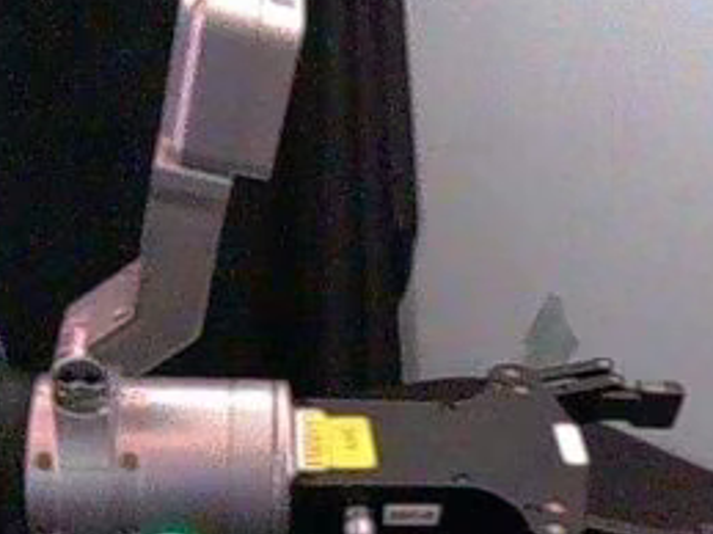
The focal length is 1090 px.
which one closer to camera, the point at (414, 50) or the point at (560, 279)? Answer in a sentence. For the point at (414, 50) versus the point at (560, 279), closer to the camera is the point at (560, 279).
In this picture, how far from the camera is the point at (378, 361)? A rough figure will do. Answer in a sentence. The range from the camera to the point at (378, 361) is 1.02 m.
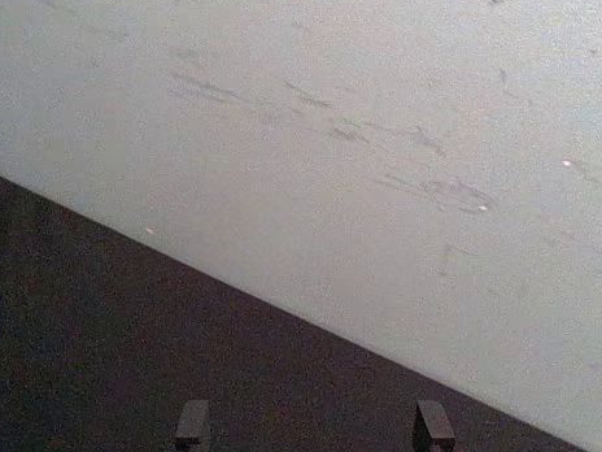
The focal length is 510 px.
which one closer to camera, the point at (362, 440) or the point at (322, 205)? Answer in a sentence. For the point at (362, 440) versus the point at (322, 205), closer to the camera is the point at (362, 440).
In this picture, how far from the camera is the point at (29, 4)? A rough figure will do. Answer in a sentence. The range from the camera to the point at (29, 4) is 0.45 m.
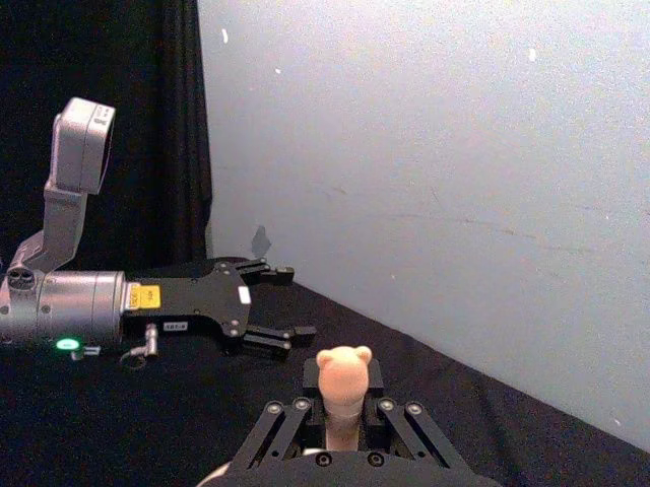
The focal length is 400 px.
which one closer to camera, the point at (203, 115) or the point at (455, 134)? Answer in a sentence. For the point at (203, 115) versus the point at (455, 134), closer to the camera is the point at (455, 134).
In this picture, how far from the camera is the point at (90, 275)? A rough figure will do. Answer in a sentence. The range from the camera to the point at (90, 275) is 0.30 m.
